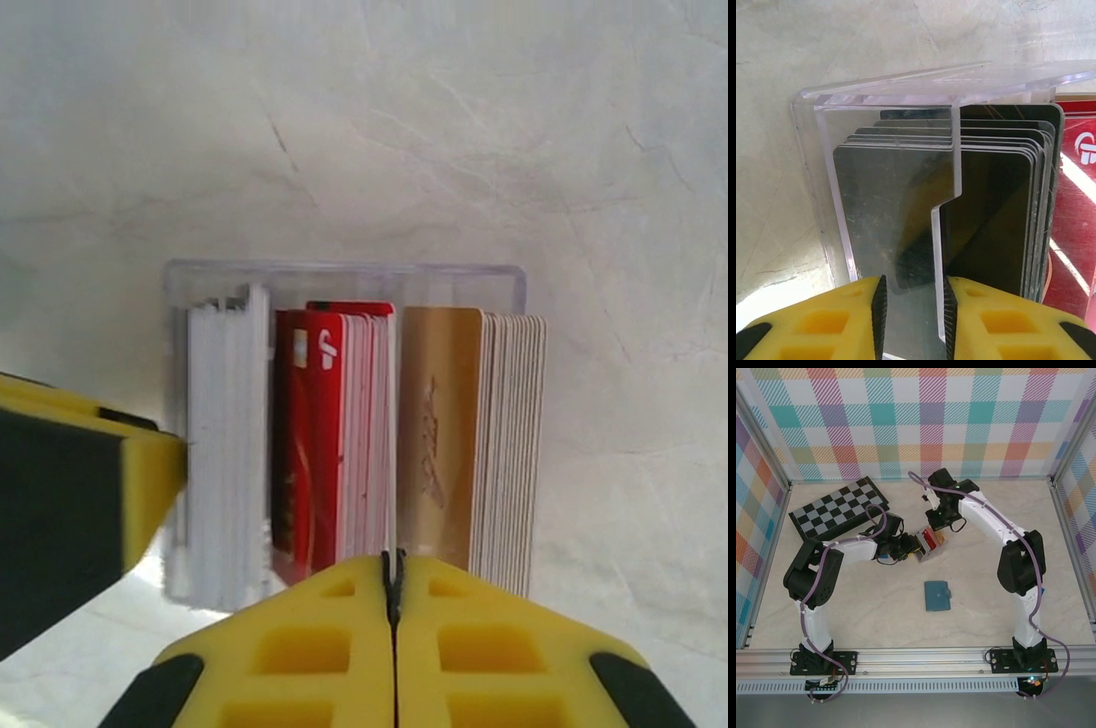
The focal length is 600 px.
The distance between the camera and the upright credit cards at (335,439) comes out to 15.4 centimeters.
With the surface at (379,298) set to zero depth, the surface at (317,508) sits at -5.1 centimeters.
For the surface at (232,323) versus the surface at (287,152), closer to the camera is the surface at (232,323).
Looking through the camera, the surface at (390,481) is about 15.5 centimeters away.
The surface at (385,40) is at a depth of 20.4 centimeters.
